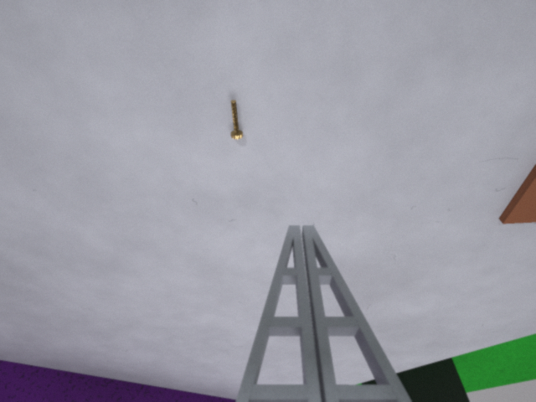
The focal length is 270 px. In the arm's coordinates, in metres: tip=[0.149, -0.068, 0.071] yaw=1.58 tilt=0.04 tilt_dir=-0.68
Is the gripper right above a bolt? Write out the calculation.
Bolt: at (234, 115)
Where the gripper would land: (291, 100)
Gap right in the picture ≈ -0.031 m
Gap up in the picture ≈ -0.007 m
Picture right, in the arm's axes = (cos(yaw), sin(yaw)) = (cos(1.58), sin(1.58)) = (-0.009, 1.000)
Picture up, in the arm's axes = (-sin(yaw), cos(yaw)) = (-1.000, -0.009)
Move = gap right * picture right + gap up * picture up = -0.031 * (-0.009, 1.000) + (-0.007) * (-1.000, -0.009) = (0.007, -0.031) m
New position = tip + move = (0.149, -0.068) + (0.007, -0.031) = (0.156, -0.099) m
Length of the move = sqrt(0.007^2 + (-0.031)^2) = 0.032 m
Lined up (within 0.02 m)? 0.032 >= 0.02, so no
